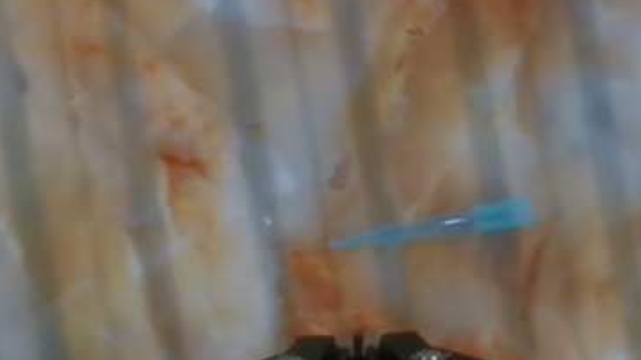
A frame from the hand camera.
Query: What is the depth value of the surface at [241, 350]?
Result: 0.289 m
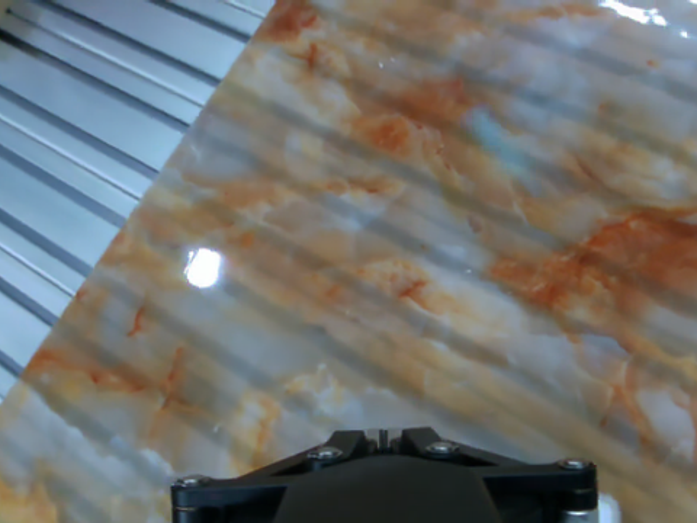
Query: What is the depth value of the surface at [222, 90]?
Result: 0.484 m
